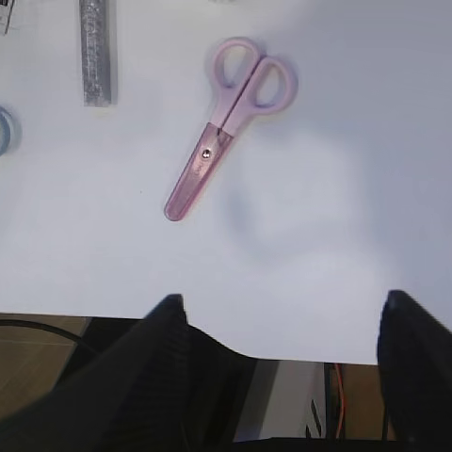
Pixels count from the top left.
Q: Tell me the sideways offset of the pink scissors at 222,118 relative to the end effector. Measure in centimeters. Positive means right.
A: -3.2
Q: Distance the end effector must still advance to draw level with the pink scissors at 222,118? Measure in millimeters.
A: 184
